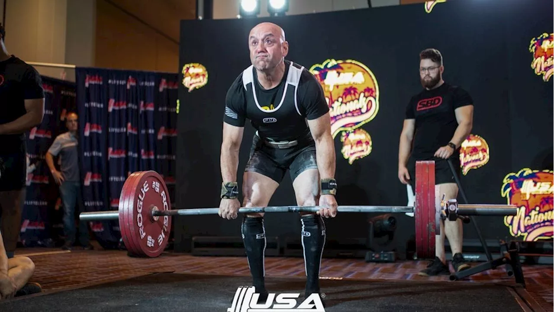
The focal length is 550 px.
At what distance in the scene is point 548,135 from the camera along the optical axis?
15.8 feet

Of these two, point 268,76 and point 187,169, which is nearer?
point 268,76

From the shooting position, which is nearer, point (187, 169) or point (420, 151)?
point (420, 151)

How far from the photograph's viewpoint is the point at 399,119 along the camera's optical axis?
5168 mm

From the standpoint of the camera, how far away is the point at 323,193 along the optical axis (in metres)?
2.49

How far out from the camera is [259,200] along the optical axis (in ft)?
8.82

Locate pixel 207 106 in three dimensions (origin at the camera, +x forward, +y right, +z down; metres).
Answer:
(5.63, -0.71, -0.51)

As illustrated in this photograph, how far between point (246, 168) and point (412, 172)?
1819mm

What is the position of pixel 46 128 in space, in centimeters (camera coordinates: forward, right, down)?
(612, -257, -31)

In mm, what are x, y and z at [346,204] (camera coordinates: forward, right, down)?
(5121, 644, 455)

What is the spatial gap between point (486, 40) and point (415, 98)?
138cm

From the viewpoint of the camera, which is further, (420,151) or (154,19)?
(154,19)

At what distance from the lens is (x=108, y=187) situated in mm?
6004

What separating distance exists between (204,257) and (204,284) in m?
2.06

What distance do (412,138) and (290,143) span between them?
1.78 m

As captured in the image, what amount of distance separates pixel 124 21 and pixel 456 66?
690 centimetres

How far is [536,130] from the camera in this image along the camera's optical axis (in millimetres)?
4855

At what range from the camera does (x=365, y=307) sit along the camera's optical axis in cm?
247

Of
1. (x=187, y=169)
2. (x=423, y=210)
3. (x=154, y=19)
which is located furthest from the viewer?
(x=154, y=19)

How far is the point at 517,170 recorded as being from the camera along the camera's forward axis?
486 cm

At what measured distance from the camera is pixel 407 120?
4.23 metres

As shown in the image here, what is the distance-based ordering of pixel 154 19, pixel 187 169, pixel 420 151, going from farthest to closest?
pixel 154 19
pixel 187 169
pixel 420 151

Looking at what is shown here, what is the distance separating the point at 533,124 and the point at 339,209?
10.4 ft
